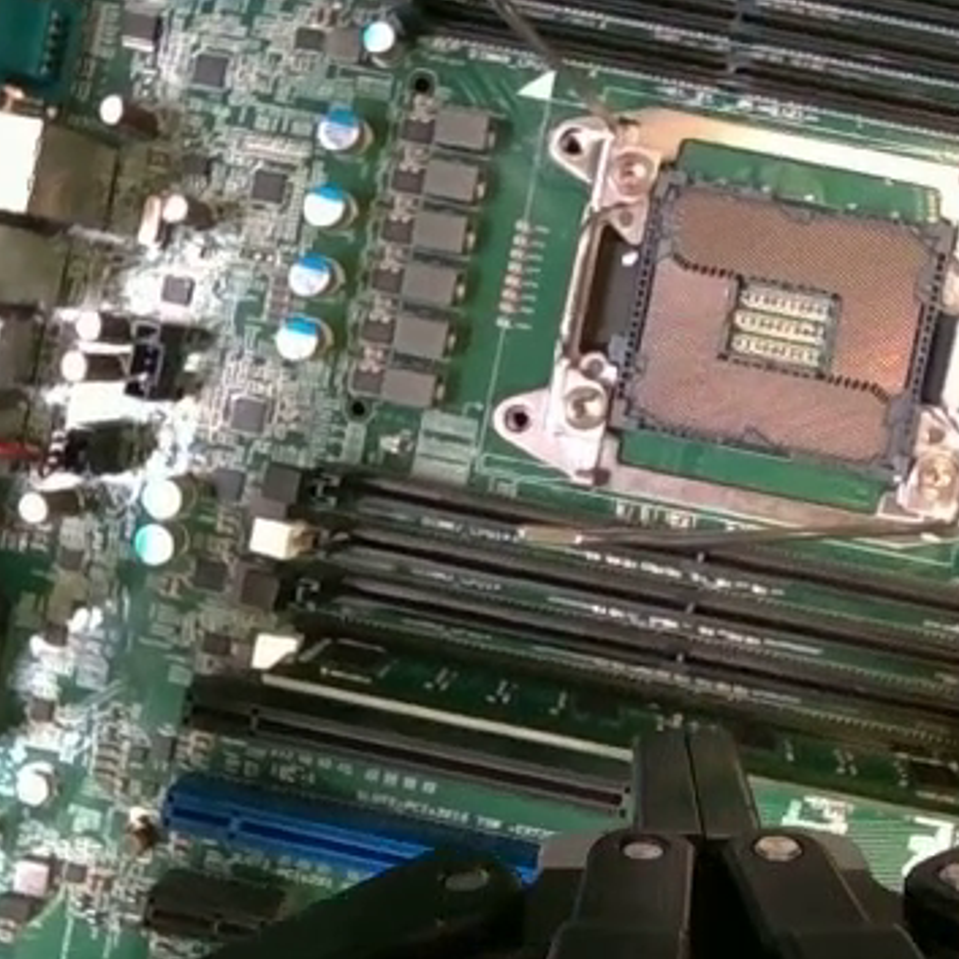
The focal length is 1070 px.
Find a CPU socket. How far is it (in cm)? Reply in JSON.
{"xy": [751, 321], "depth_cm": 21.3}
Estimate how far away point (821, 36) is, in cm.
20.9
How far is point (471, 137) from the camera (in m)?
0.208
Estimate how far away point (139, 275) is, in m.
0.218
